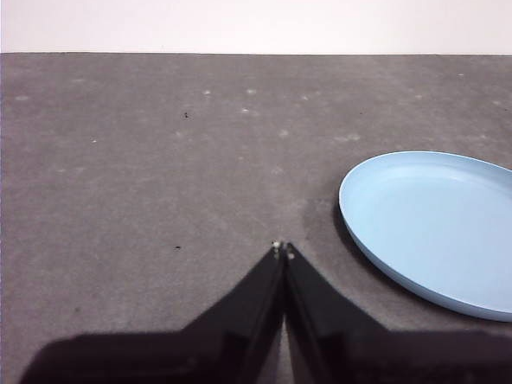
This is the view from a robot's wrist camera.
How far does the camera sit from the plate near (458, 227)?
33.2 centimeters.
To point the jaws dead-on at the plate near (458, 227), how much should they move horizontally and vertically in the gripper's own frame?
14.8 centimeters right; 8.4 centimeters down.
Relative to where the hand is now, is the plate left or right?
Right.
